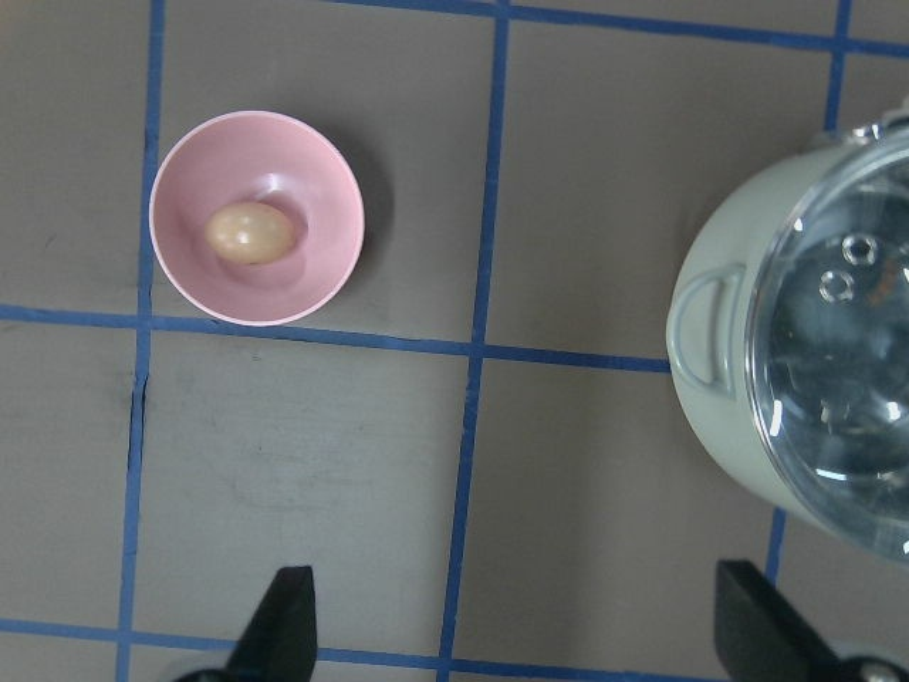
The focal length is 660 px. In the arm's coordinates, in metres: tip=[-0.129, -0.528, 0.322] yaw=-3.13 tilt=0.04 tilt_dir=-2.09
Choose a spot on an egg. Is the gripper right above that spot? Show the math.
Egg: at (247, 233)
Where the gripper would land: (465, 392)
Offset right in the picture: about -0.145 m
Offset up in the picture: about 0.112 m
Picture right, in the arm's axes = (cos(yaw), sin(yaw)) = (cos(-3.13), sin(-3.13)) = (-1.000, -0.012)
Picture up, in the arm's axes = (-sin(yaw), cos(yaw)) = (0.012, -1.000)
Move = offset right * picture right + offset up * picture up = -0.145 * (-1.000, -0.012) + 0.112 * (0.012, -1.000) = (0.146, -0.110) m
Target = tip + move = (-0.129, -0.528) + (0.146, -0.110) = (0.017, -0.638) m
Length of the move = sqrt(0.146^2 + (-0.110)^2) = 0.183 m
Lined up (within 0.02 m)? 0.183 >= 0.02, so no
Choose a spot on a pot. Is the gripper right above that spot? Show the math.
Pot: at (790, 226)
Where the gripper would land: (465, 392)
Offset right in the picture: about 0.166 m
Offset up in the picture: about 0.105 m
Picture right, in the arm's axes = (cos(yaw), sin(yaw)) = (cos(-3.13), sin(-3.13)) = (-1.000, -0.012)
Picture up, in the arm's axes = (-sin(yaw), cos(yaw)) = (0.012, -1.000)
Move = offset right * picture right + offset up * picture up = 0.166 * (-1.000, -0.012) + 0.105 * (0.012, -1.000) = (-0.165, -0.107) m
Target = tip + move = (-0.129, -0.528) + (-0.165, -0.107) = (-0.294, -0.635) m
Length of the move = sqrt((-0.165)^2 + (-0.107)^2) = 0.197 m
Lined up (within 0.02 m)? 0.197 >= 0.02, so no
